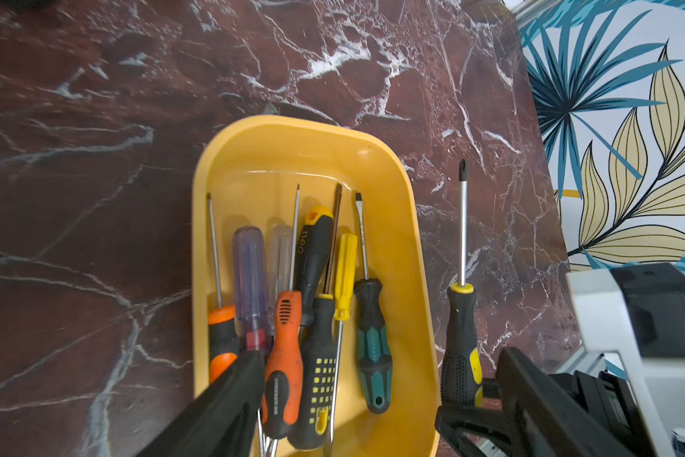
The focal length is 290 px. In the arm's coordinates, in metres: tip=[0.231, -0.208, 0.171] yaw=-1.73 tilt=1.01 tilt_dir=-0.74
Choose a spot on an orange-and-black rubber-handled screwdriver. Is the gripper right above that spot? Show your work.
Orange-and-black rubber-handled screwdriver: at (222, 338)
Going straight down, the gripper lands at: (243, 328)
Offset right in the picture ≈ -0.013 m
Offset up in the picture ≈ -0.004 m
Picture right, in the arm's axes = (cos(yaw), sin(yaw)) = (cos(-1.73), sin(-1.73)) = (-0.159, -0.987)
Picture up, in the arm's axes = (-sin(yaw), cos(yaw)) = (0.987, -0.159)
Move = offset right * picture right + offset up * picture up = -0.013 * (-0.159, -0.987) + (-0.004) * (0.987, -0.159) = (-0.002, 0.013) m
Goal = tip + move = (0.231, -0.208) + (-0.002, 0.013) = (0.229, -0.195) m
Length of the move = sqrt((-0.002)^2 + 0.013^2) = 0.013 m
Lined up (within 0.02 m)? 0.013 < 0.02, so yes
